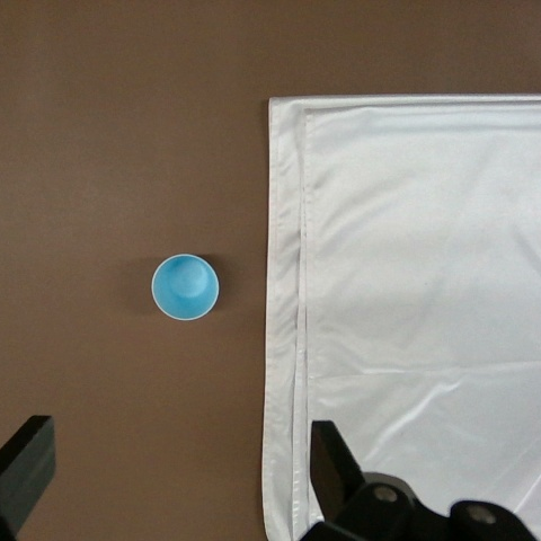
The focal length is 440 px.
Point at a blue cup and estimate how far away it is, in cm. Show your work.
Location: (186, 286)
Opposite edges: (152, 286), (218, 286)
Apparent size = 218 - 152 = 66 px
True size: about 8.2 cm
Depth = focal length * true size / apparent size = 440 * 8.2 / 66 = 54.7 cm
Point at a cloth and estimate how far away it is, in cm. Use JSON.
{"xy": [416, 333], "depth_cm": 59.2}
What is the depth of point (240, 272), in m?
0.583
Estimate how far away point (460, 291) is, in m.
0.586
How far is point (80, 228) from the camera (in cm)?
57.5
